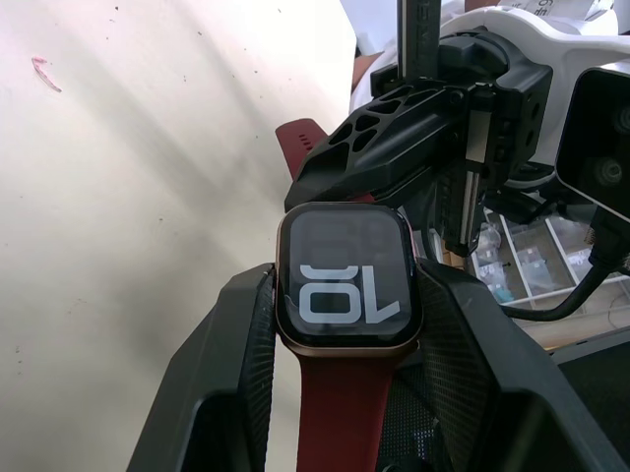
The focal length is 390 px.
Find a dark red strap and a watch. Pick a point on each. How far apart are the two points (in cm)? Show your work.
Dark red strap: at (345, 390), depth ≈ 8.8 cm
Watch: at (348, 310), depth ≈ 8.6 cm
Gap across the image ≈ 1.9 cm
Depth gap = 8.8 - 8.6 = 0.2 cm
Straight-line distance = sqrt(gap across the image^2 + depth gap^2) = sqrt(1.9^2 + 0.2^2) = 1.9 cm
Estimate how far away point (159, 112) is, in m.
0.184
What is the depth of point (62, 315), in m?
0.123
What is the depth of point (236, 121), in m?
0.239
